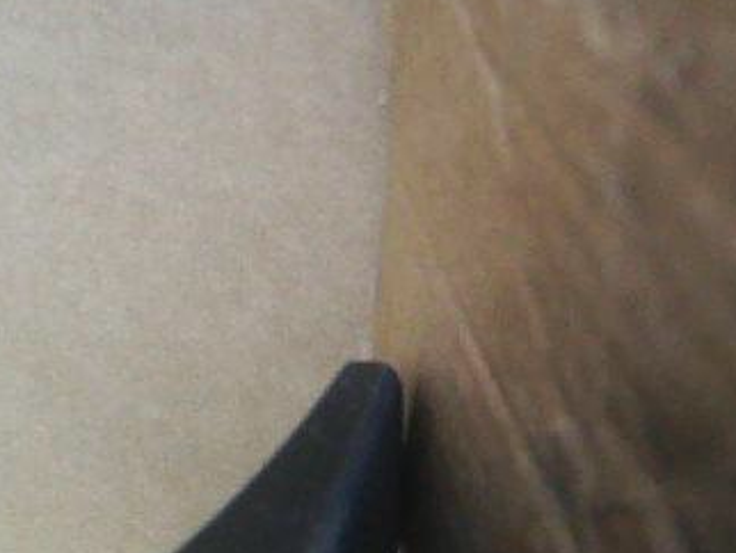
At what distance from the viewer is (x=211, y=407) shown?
0.18 meters

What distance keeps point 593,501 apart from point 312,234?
0.09 meters

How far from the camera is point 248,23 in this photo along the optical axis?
0.16m

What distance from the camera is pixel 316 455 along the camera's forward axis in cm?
9.9

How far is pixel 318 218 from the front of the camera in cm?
16.6

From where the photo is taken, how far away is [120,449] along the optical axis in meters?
0.18

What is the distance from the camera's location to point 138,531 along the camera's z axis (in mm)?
188

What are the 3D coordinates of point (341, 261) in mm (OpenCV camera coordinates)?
(-4, -2, 167)

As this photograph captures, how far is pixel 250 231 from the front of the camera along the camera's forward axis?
0.17 meters

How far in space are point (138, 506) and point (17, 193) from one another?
0.05 meters

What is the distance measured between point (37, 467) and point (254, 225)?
5.2cm

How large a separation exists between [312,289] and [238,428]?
2.5cm

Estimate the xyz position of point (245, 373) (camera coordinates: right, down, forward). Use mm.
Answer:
(-18, 14, 175)

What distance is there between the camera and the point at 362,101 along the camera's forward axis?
0.16m

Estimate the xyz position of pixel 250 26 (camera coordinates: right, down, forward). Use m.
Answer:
(-0.017, -0.035, 0.159)

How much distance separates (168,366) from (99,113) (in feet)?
0.13

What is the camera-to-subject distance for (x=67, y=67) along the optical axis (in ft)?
0.53
